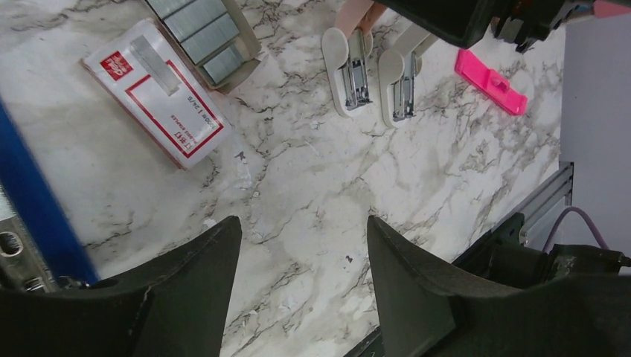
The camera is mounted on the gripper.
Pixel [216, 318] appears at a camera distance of 0.109m.
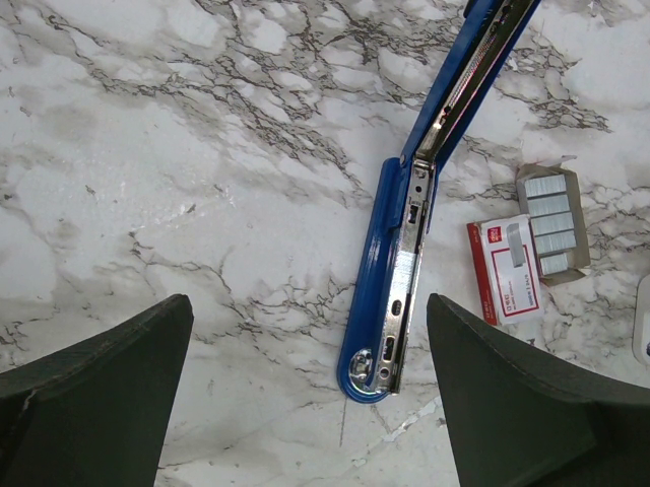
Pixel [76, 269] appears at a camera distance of 0.242m.
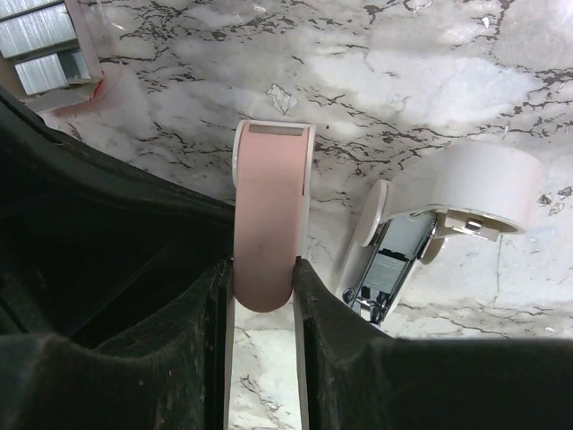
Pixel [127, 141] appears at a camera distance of 0.163m.
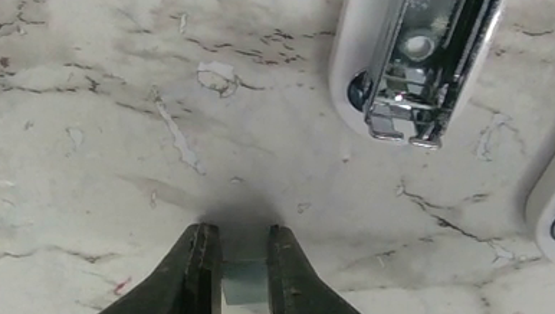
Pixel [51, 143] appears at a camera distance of 0.138m.
